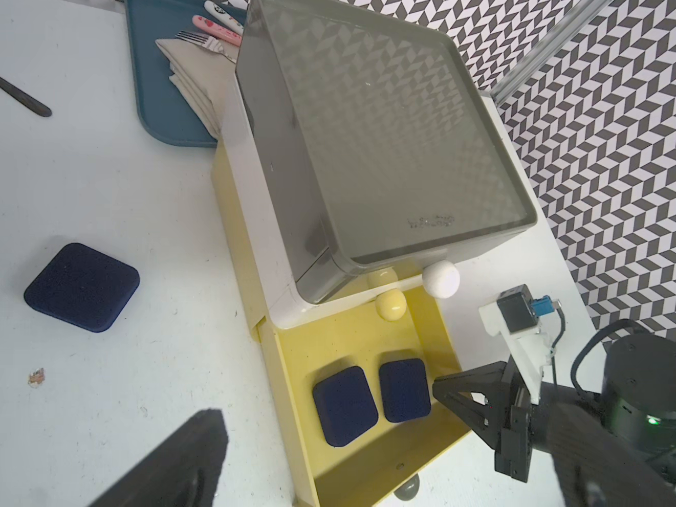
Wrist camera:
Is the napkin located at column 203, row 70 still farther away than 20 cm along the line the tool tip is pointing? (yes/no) Yes
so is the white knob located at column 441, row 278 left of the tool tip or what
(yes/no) No
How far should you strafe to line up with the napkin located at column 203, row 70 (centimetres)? Left by 19.7 cm
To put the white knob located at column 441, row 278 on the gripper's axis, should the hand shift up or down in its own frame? Down
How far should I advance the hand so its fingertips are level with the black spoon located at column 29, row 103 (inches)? 10.6 in
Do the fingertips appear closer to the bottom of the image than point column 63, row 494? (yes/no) No
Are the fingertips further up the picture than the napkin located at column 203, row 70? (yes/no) No
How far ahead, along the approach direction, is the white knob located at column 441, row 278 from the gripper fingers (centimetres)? 15.7 cm
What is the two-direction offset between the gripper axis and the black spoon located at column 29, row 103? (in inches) Left by 12.5 in, then up by 1.4 in
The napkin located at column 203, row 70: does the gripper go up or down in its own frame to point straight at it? Up
